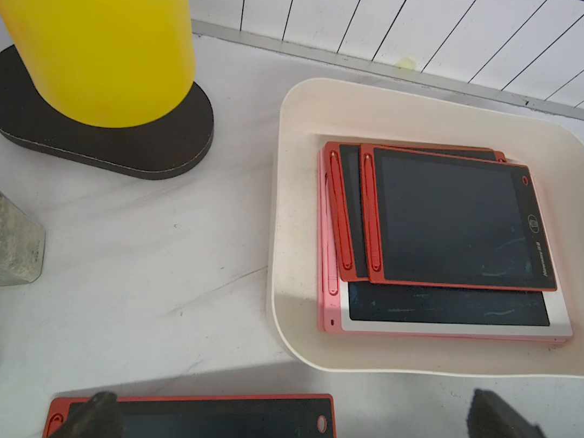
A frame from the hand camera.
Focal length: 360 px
> What forward advance puts the fingertips level with the red tablet at (450, 212) (mm)? Tell me briefly.
Estimated 297 mm.
> For the red tablet at (450, 212), what's the left/right correction for the gripper (mm)? Tell me briefly.
186 mm right, roughly.
